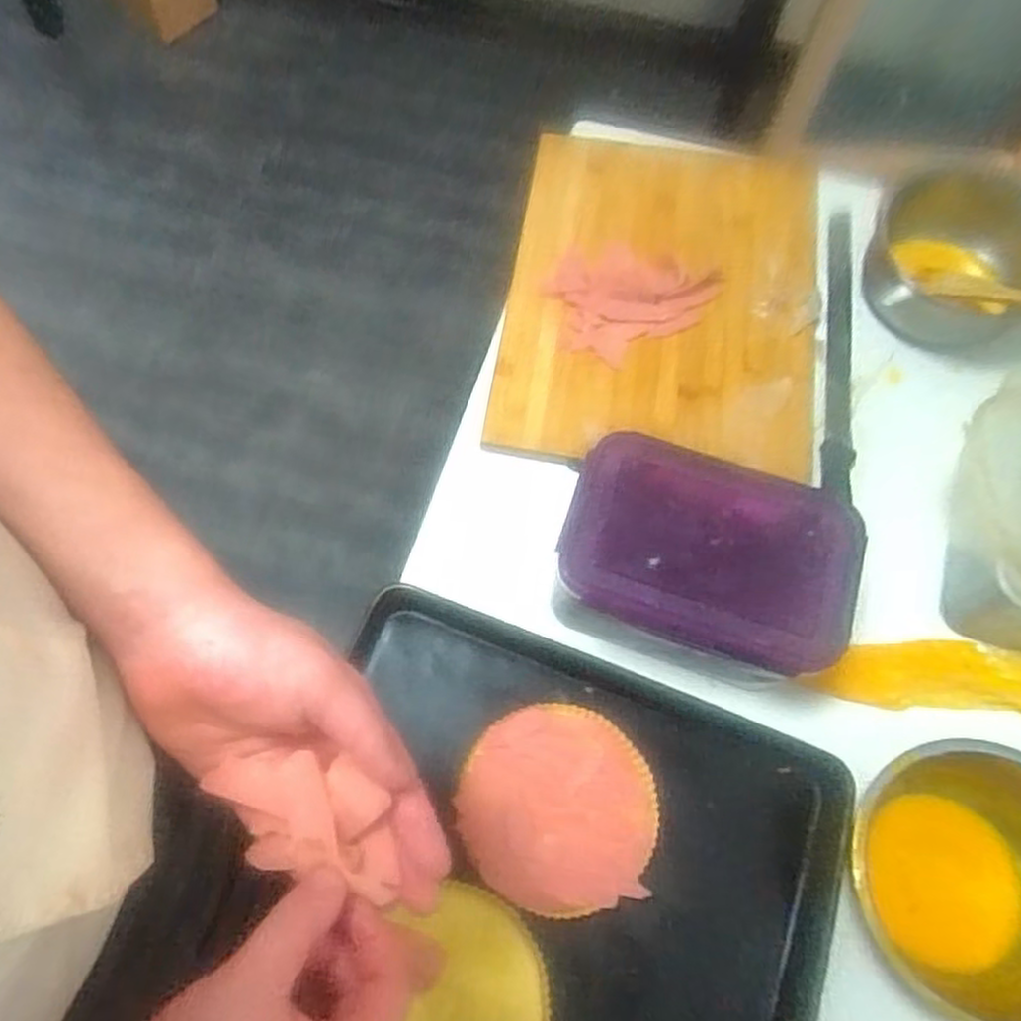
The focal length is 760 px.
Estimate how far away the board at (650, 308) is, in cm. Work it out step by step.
Opposite edges: (571, 136), (571, 464)
True size ~ 32.7 cm
Size in pixels = 464 - 136 = 328 px
Depth = focal length * true size / size in pixels = 760 * 32.7 / 328 = 75.8 cm
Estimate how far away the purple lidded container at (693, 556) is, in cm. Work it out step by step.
Opposite edges: (566, 514), (856, 604)
True size ~ 24.4 cm
Size in pixels = sqrt((856 - 566)**2 + (604 - 514)**2) = 304 px
Depth = focal length * true size / size in pixels = 760 * 24.4 / 304 = 61.0 cm
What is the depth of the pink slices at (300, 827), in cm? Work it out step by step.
Opposite edges: (201, 784), (395, 844)
True size ~ 9.5 cm
Size in pixels = sqrt((395 - 201)**2 + (844 - 784)**2) = 203 px
Depth = focal length * true size / size in pixels = 760 * 9.5 / 203 = 35.6 cm
